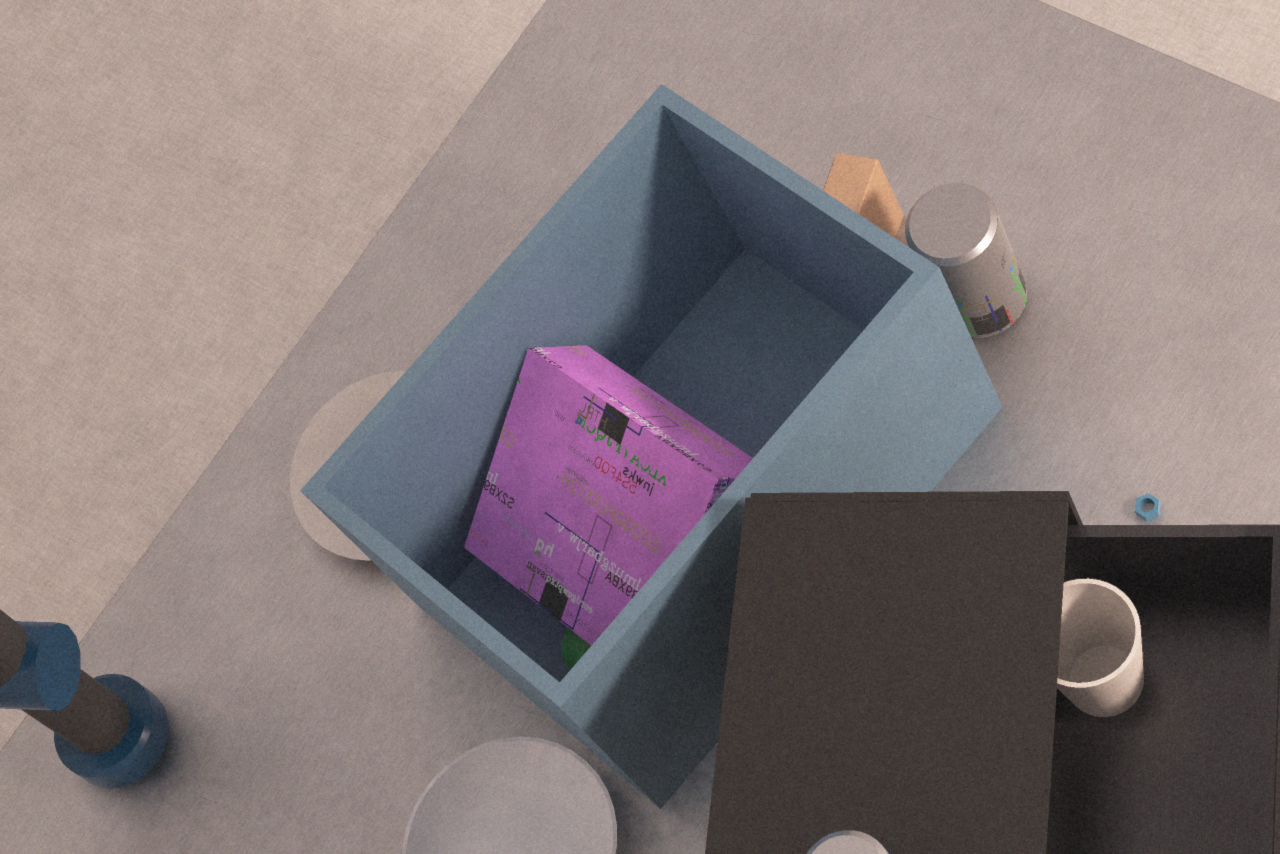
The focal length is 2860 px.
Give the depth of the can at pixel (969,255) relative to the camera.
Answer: 6.5 ft.
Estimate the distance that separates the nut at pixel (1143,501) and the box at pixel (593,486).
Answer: 1.3 ft.
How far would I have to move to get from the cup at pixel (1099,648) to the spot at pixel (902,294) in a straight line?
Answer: 0.9 ft.
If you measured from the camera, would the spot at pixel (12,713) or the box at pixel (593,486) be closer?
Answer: The box at pixel (593,486).
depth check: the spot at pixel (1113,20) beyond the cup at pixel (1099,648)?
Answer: Yes.
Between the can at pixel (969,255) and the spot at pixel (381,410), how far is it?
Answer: 1.4 ft.
